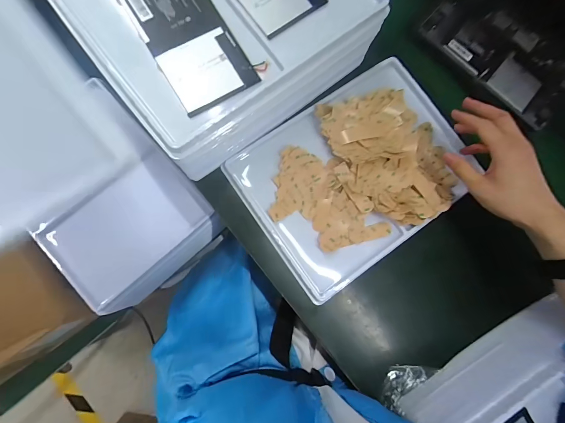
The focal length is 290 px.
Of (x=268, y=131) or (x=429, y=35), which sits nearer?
(x=268, y=131)

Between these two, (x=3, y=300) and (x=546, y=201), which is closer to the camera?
(x=546, y=201)

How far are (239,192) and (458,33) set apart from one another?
0.458 metres

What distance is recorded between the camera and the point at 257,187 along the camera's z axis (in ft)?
1.397

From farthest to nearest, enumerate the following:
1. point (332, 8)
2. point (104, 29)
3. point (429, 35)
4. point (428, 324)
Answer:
1. point (428, 324)
2. point (429, 35)
3. point (332, 8)
4. point (104, 29)

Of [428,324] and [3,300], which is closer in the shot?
[3,300]

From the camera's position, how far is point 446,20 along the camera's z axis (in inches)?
19.66

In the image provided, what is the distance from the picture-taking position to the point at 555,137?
0.421 meters

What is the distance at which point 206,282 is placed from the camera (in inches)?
21.94

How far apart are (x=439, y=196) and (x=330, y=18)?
28.6cm

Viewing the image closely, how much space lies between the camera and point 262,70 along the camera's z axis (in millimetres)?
339

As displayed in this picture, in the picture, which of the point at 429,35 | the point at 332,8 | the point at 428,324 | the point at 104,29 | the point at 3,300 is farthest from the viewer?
the point at 428,324

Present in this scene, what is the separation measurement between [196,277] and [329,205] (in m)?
0.319

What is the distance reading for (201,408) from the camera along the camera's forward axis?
10.65 inches

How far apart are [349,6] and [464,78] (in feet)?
0.886

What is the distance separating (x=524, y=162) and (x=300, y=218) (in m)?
0.278

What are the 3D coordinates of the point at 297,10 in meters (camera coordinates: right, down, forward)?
(0.018, -0.244, 0.356)

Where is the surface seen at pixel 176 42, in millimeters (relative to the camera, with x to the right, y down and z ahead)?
(-120, -192, 332)

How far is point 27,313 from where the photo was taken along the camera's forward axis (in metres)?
0.413

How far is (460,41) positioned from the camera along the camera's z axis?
1.626 ft

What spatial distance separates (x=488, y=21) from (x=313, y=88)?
37.0cm

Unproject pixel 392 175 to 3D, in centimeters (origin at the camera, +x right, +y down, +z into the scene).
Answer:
(16.1, -5.2, 42.9)

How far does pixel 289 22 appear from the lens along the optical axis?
13.87 inches
